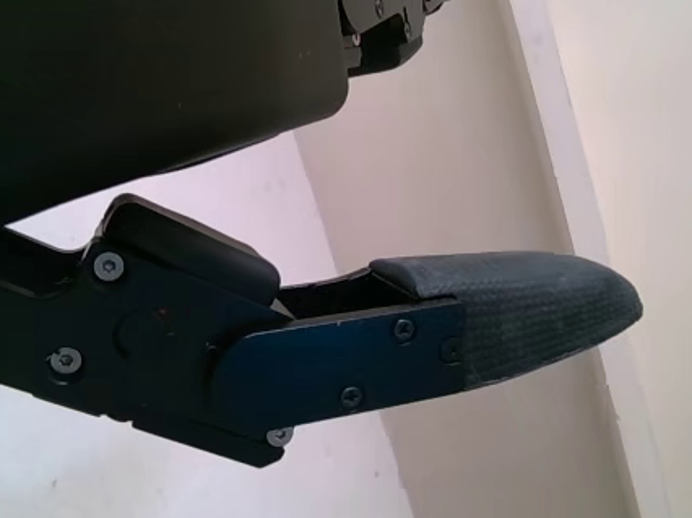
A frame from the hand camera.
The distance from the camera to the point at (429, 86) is 21 in.
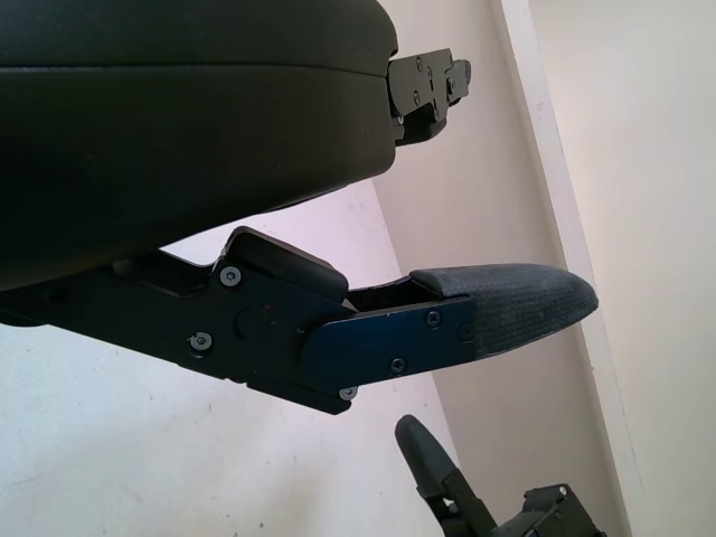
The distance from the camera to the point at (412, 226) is 25 in.
